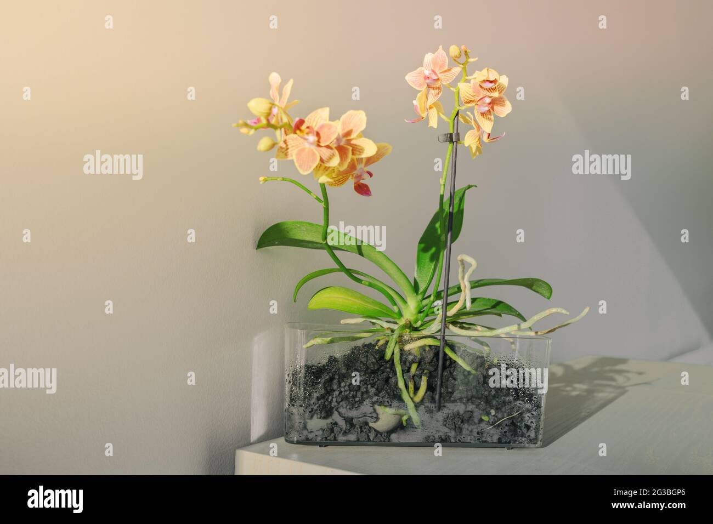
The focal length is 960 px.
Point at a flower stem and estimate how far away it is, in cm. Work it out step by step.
Location: (440, 203)
Edge pixels: (423, 320), (465, 56)
Span in the image = √((465 - 423)² + (320 - 56)²) = 267 px
Real span ≈ 21.7 cm
Distance from the camera = focal length × real span / span in the image = 960 × 21.7 / 267 = 78.0 cm
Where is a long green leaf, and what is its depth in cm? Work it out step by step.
Location: (343, 244)
Edge pixels: (270, 227), (413, 286)
Span in the image = √((413 - 270)² + (286 - 227)²) = 155 px
Real span ≈ 12.6 cm
Distance from the camera = focal length × real span / span in the image = 960 × 12.6 / 155 = 78.0 cm
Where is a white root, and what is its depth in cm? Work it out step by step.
Location: (520, 326)
Edge pixels: (451, 330), (587, 312)
Span in the image = √((587 - 451)² + (330 - 312)²) = 137 px
Real span ≈ 11.2 cm
Distance from the camera = focal length × real span / span in the image = 960 × 11.2 / 137 = 78.5 cm
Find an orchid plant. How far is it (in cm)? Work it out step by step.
Location: (356, 165)
Edge pixels: (359, 111), (419, 425)
Span in the image = √((419 - 359)² + (425 - 111)²) = 320 px
Real span ≈ 25.2 cm
Distance from the camera = focal length × real span / span in the image = 960 × 25.2 / 320 = 75.6 cm
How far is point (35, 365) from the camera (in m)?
0.668
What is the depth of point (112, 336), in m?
0.708
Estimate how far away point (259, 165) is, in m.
0.799
